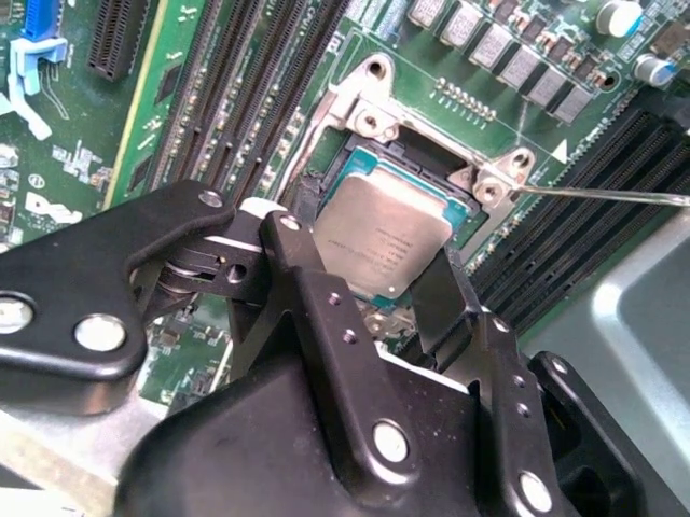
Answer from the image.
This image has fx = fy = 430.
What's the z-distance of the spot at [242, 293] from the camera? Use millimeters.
108 millimeters, roughly.
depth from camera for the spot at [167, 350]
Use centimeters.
The spot at [167, 350] sits about 19.4 centimeters away.
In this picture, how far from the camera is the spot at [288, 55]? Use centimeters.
Looks like 12.0 centimeters.
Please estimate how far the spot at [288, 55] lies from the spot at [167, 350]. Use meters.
The distance is about 0.140 meters.
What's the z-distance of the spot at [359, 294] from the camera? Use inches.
The depth is 6.5 inches.
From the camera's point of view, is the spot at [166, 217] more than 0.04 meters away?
Yep.
